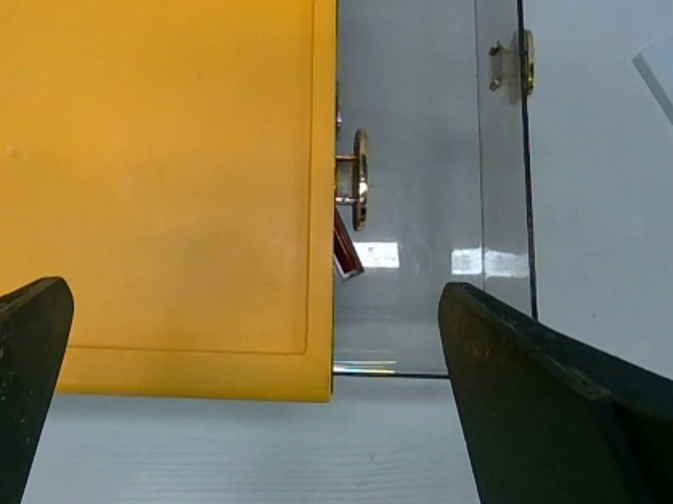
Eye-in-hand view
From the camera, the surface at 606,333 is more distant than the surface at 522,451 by 34.0 centimetres.
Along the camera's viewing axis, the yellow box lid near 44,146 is 21.2 centimetres out.
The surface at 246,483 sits 42.0 centimetres from the camera.
